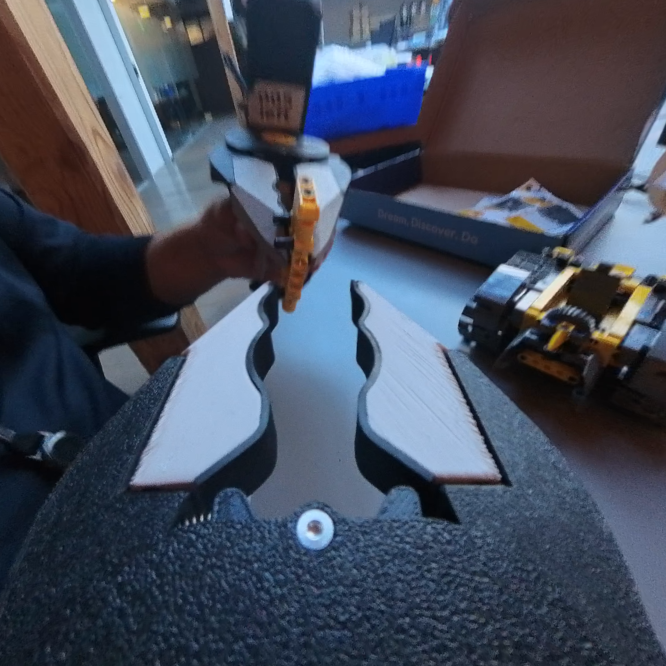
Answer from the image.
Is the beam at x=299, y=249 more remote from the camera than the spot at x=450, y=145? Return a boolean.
False
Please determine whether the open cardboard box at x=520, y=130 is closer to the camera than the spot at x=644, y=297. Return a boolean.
False
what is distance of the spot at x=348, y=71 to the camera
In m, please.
0.680 m
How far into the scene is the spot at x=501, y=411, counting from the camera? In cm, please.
8.0 cm
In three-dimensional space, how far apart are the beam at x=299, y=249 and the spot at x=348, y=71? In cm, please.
75.3 cm
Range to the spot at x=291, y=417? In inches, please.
11.2 in
